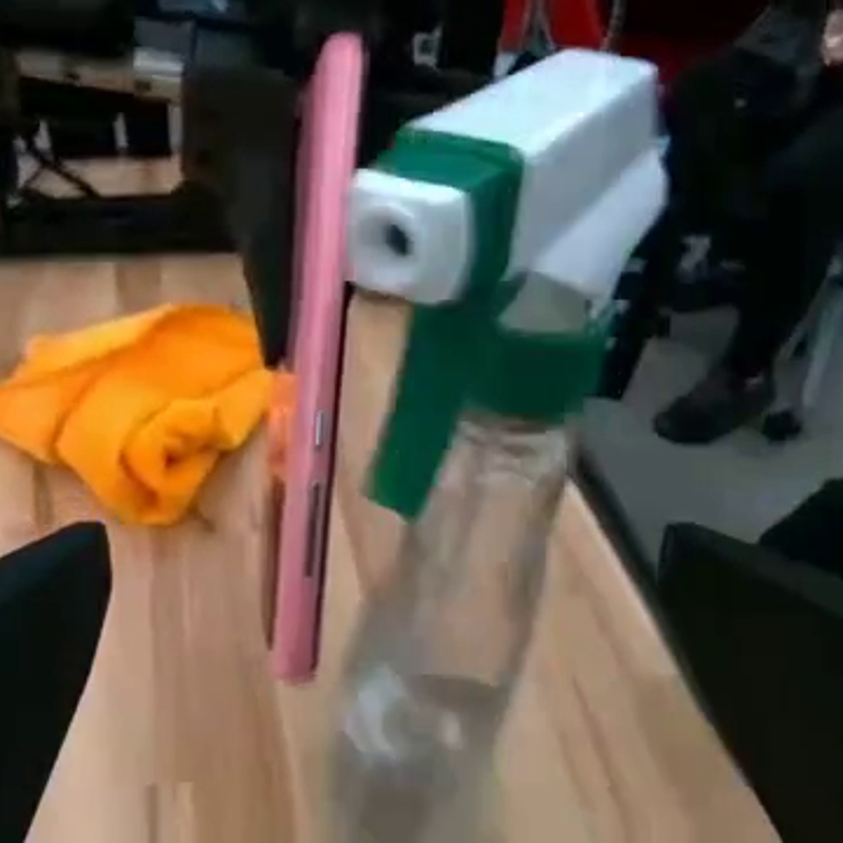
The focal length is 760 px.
What lateral and vertical jog brings the TCP onto the line toward the pink case at 319,352?
Answer: Left: 1.2 cm, up: 1.4 cm.
How big is the gap between the gripper tips and the orange microfiber cloth at 134,410?
1: 9.8 cm
2: 5.5 cm
3: 30.8 cm
4: 17.3 cm
Answer: 3: 30.8 cm
How far must the jaws travel forward to reach the level of the pink case at 319,352?
1: 21.2 cm
2: 6.6 cm
3: 11.8 cm
Answer: 2: 6.6 cm
